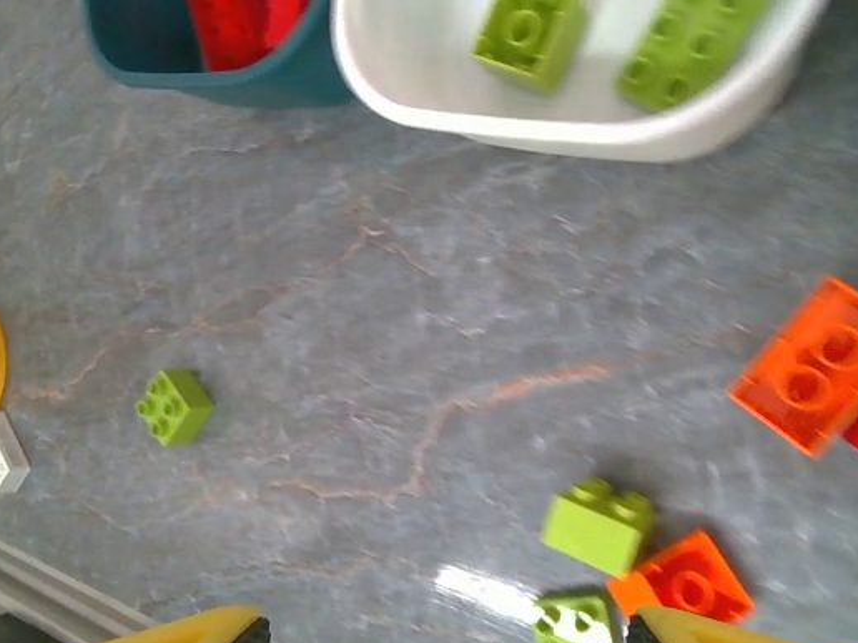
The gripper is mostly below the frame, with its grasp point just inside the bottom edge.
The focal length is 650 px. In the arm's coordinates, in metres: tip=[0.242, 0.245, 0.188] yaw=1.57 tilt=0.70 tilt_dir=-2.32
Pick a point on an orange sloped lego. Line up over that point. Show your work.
Orange sloped lego: pixel (845, 346)
Going straight down, the gripper lands at: (690, 485)
Offset right in the picture ≈ 0.050 m
Offset up in the picture ≈ 0.049 m
Picture right, in the arm's axes = (cos(yaw), sin(yaw)) = (cos(1.57), sin(1.57)) = (0.001, 1.000)
Picture up, in the arm's axes = (-sin(yaw), cos(yaw)) = (-1.000, 0.001)
Move = offset right × picture right + offset up × picture up = 0.050 × (0.001, 1.000) + 0.049 × (-1.000, 0.001) = (-0.049, 0.050) m
Goal = tip + move = (0.242, 0.245) + (-0.049, 0.050) = (0.193, 0.295) m
Distance to move = √((-0.049)² + 0.050²) = 0.070 m
Lined up to begin with (within 0.02 m)? 0.070 ≥ 0.02, so no
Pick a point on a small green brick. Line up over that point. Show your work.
Small green brick: pixel (177, 406)
Going straight down, the gripper lands at: (690, 485)
Offset right in the picture ≈ -0.261 m
Offset up in the picture ≈ 0.028 m
Picture right, in the arm's axes = (cos(yaw), sin(yaw)) = (cos(1.57), sin(1.57)) = (0.001, 1.000)
Picture up, in the arm's axes = (-sin(yaw), cos(yaw)) = (-1.000, 0.001)
Move = offset right × picture right + offset up × picture up = -0.261 × (0.001, 1.000) + 0.028 × (-1.000, 0.001) = (-0.028, -0.261) m
Goal = tip + move = (0.242, 0.245) + (-0.028, -0.261) = (0.214, -0.016) m
Distance to move = √((-0.028)² + (-0.261)²) = 0.262 m
Lined up to begin with (within 0.02 m)? 0.262 ≥ 0.02, so no
